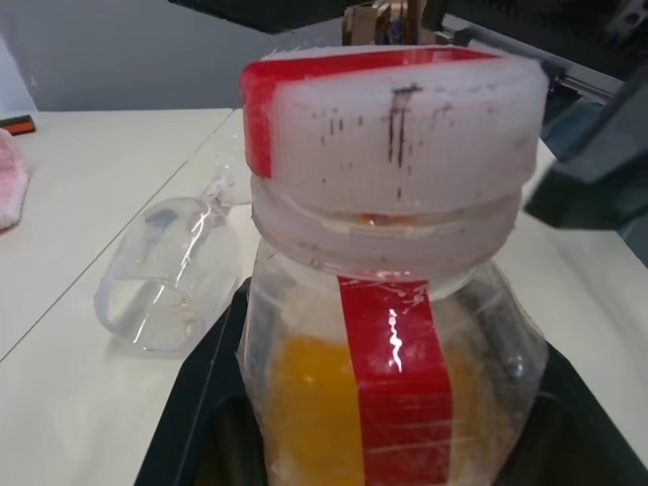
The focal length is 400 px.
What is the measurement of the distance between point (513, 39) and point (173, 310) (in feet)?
0.770

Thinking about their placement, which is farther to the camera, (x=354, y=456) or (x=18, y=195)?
(x=18, y=195)

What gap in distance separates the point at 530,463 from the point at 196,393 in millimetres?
54

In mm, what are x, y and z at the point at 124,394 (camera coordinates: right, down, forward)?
(-108, 81, 213)

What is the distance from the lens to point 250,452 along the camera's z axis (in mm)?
62

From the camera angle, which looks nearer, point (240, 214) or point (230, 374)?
point (230, 374)

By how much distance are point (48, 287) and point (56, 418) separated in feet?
0.403

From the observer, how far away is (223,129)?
21.17 inches

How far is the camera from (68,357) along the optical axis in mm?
236

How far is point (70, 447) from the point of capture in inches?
7.54

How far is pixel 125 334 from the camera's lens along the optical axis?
9.64 inches

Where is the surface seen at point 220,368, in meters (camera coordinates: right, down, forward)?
(-0.017, 0.020, 0.064)

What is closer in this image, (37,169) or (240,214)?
(240,214)

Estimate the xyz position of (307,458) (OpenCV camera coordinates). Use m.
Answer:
(-0.003, 0.033, 0.060)

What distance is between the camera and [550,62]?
98 millimetres

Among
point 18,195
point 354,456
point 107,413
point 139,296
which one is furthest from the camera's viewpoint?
point 18,195

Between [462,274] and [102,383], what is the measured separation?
22.6 cm

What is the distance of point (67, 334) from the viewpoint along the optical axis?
0.821 ft

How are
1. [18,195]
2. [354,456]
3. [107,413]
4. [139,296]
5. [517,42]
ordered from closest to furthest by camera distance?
[354,456], [517,42], [107,413], [139,296], [18,195]

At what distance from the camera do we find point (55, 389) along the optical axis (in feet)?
0.717

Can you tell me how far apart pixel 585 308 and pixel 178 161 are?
41.6 centimetres

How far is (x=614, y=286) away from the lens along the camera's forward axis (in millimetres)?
261

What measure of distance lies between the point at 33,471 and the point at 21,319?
12.0 centimetres
